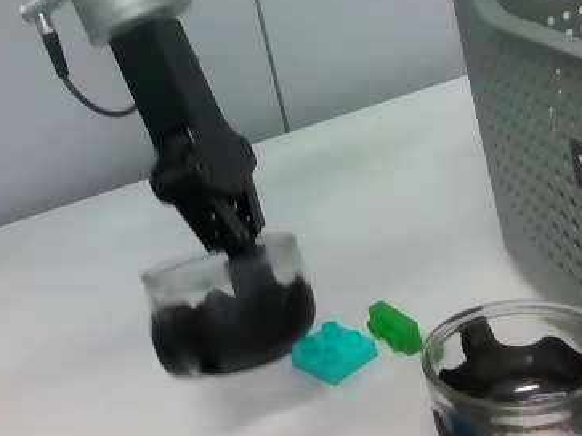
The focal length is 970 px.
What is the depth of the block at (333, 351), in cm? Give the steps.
Real size ≈ 3.5 cm
Opposite edges: (306, 371), (360, 333)
Size in pixels = √((360 − 306)² + (371 − 333)²) = 66 px
Depth = focal length × real size / size in pixels = 970 × 3.5 / 66 = 51.4 cm
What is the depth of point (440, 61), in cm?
91.6
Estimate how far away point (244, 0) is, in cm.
86.2
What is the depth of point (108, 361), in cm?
56.8
